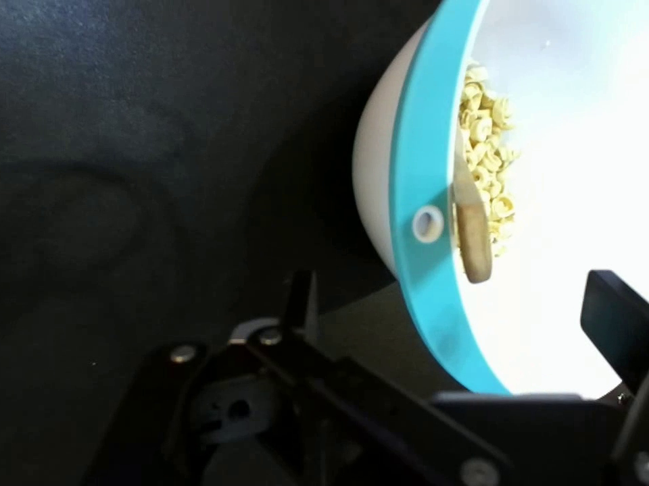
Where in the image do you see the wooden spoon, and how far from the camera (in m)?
(472, 229), 0.140 m

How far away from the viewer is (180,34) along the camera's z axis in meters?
0.280

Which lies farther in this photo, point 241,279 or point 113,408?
point 241,279

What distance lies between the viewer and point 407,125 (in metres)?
0.184

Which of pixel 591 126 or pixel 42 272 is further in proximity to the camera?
pixel 591 126

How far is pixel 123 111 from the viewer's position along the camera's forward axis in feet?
0.880

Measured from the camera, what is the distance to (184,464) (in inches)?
3.40

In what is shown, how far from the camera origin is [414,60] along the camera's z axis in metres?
0.186

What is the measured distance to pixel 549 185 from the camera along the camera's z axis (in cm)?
40.9

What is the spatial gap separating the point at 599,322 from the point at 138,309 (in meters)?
0.231

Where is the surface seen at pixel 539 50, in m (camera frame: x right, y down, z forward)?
(0.160, -0.144, 0.361)

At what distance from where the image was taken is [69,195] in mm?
258

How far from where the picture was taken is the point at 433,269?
194 millimetres

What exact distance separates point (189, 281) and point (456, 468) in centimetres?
24.9

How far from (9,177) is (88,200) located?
34mm

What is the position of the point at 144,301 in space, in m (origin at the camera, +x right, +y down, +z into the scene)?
(-0.100, 0.033, 0.284)

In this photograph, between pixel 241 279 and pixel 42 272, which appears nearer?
pixel 42 272

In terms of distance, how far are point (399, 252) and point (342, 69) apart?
0.652 ft
